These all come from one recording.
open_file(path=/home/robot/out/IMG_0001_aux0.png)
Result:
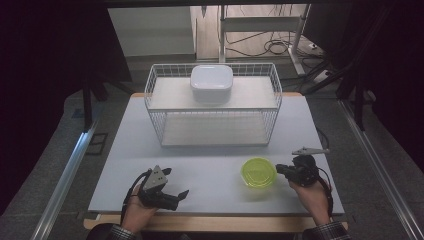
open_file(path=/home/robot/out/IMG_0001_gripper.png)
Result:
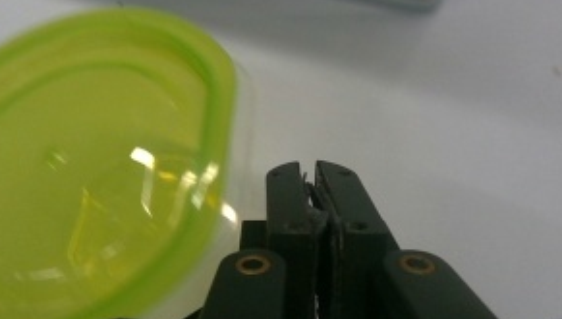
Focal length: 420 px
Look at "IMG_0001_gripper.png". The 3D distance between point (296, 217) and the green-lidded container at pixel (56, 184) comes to 0.130 metres.
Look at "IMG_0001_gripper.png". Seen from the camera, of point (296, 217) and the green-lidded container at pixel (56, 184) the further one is the green-lidded container at pixel (56, 184).
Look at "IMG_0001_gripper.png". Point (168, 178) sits 0.160 metres from the camera.
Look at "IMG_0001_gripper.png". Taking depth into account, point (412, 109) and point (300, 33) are 0.065 metres apart.
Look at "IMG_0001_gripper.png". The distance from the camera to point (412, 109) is 0.167 metres.
